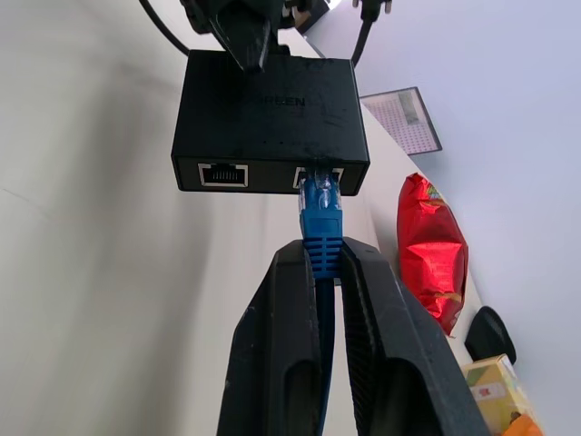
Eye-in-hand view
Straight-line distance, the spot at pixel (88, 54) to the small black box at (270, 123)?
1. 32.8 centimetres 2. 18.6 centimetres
2

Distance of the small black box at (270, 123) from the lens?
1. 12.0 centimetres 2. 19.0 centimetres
1

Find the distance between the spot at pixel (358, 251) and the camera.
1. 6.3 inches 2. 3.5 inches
2

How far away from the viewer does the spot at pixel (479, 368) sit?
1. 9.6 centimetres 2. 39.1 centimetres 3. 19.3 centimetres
2

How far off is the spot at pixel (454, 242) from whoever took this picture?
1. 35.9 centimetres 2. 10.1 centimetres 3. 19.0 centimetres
1

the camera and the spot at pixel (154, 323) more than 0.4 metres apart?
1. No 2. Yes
1

